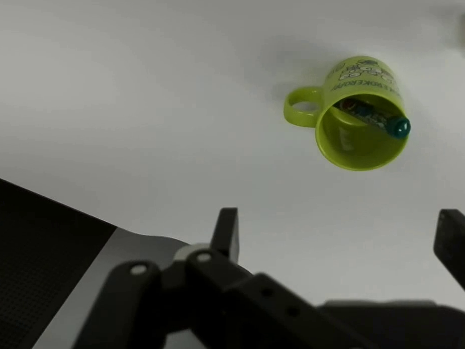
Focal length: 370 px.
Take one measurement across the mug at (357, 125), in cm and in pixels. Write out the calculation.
True size ≈ 11.1 cm
Opposite edges: (327, 76), (382, 166)
Apparent size = sqrt((382 - 327)^2 + (166 - 76)^2) = 105 px
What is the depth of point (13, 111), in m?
0.52
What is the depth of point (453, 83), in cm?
39.5
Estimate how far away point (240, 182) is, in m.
0.53
